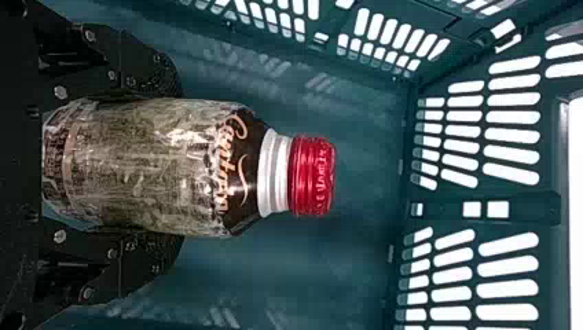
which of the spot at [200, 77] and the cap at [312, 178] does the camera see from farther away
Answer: spot at [200, 77]
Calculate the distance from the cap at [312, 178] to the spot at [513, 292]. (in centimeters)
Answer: 15.5
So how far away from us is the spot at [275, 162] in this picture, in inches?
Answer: 5.6
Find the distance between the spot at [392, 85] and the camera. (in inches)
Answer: 13.0
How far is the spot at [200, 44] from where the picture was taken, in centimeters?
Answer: 28.9
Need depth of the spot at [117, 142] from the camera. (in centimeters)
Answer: 14.4
